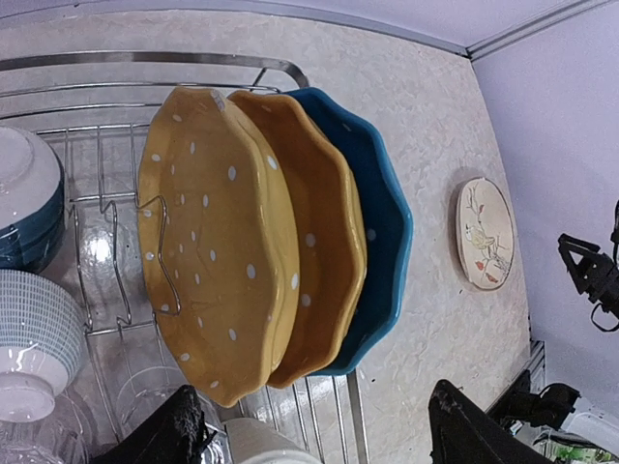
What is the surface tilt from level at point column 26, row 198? Roughly 32°.
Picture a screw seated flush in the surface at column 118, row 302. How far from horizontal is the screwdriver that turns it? Roughly 88°.
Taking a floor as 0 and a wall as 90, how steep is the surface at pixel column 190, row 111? Roughly 86°.
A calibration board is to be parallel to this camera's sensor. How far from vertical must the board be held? Roughly 58°.
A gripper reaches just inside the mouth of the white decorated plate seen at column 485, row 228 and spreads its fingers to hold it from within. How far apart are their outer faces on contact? Roughly 17.7 centimetres.
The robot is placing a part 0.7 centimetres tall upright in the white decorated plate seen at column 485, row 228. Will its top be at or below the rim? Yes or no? Yes.
